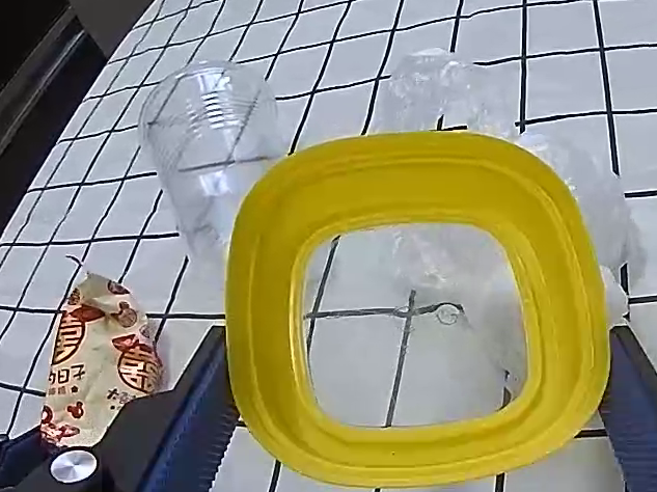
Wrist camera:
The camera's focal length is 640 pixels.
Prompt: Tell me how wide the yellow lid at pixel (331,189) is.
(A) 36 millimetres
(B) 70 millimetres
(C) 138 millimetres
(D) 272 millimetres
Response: B

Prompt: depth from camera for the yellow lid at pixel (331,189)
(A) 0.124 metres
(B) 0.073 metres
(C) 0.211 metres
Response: A

